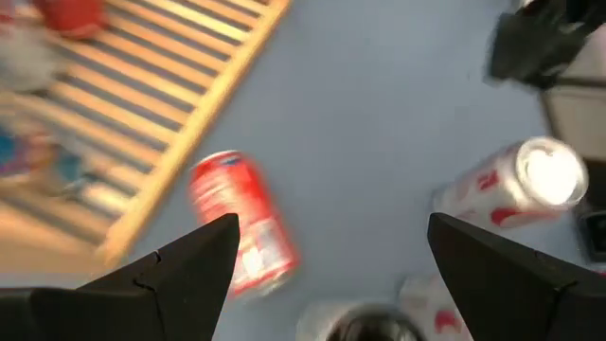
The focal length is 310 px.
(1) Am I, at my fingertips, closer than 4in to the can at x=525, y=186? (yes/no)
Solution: no
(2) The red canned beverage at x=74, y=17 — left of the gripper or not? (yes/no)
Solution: yes
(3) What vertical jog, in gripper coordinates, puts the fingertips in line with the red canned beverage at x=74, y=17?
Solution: up 9.9cm
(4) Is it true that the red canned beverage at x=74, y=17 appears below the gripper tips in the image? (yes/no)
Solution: no
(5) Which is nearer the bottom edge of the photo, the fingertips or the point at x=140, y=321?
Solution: the point at x=140, y=321
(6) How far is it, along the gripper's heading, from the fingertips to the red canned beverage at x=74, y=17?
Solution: ~25.3cm
